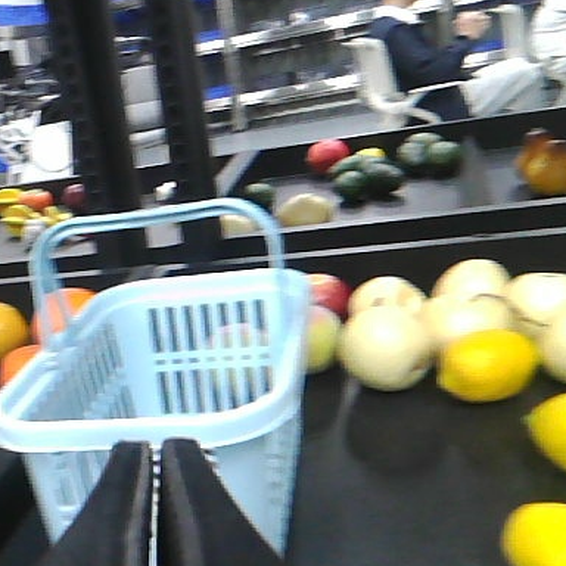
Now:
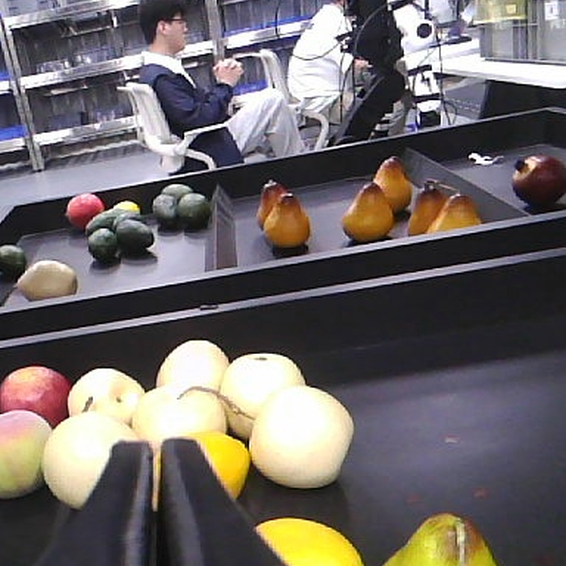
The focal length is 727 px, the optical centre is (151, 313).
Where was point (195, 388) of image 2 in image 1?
[484, 294]
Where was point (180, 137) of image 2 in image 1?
[405, 95]
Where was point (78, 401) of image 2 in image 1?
[363, 301]
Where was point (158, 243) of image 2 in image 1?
[404, 188]
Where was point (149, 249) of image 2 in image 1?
[395, 193]
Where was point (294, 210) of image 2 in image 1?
[563, 156]
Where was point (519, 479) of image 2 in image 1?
out of view
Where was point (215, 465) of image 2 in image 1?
[509, 355]
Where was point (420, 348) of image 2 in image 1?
out of view
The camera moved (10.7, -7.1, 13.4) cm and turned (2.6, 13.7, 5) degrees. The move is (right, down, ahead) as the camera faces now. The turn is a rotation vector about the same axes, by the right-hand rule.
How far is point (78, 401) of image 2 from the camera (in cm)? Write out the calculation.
In image 1: (363, 301)
Lens distortion: small
Without the rotation = (363, 301) rotated by (-2.6, -13.7, -5) degrees = (183, 324)
Disparity in x = 183 − 78 = 105 px
Pixels from centre = 183 − 151 = 32 px
Depth = (focal length × move right − pixels from centre × move ahead) ÷ disparity = (727 × 10.7 − 32 × 13.4) ÷ 105 = (7778.9 − 428.8) ÷ 105 = 7350.1 ÷ 105 = 70.0 cm
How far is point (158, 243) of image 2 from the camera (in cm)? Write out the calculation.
In image 1: (404, 188)
Lens distortion: small
Without the rotation = (404, 188) rotated by (-2.6, -13.7, -5) degrees = (210, 214)
Disparity in x = 210 − 158 = 52 px
Pixels from centre = 210 − 151 = 59 px
Depth = (focal length × move right − pixels from centre × move ahead) ÷ disparity = (727 × 10.7 − 59 × 13.4) ÷ 52 = (7778.9 − 790.6) ÷ 52 = 6988.3 ÷ 52 = 134.4 cm
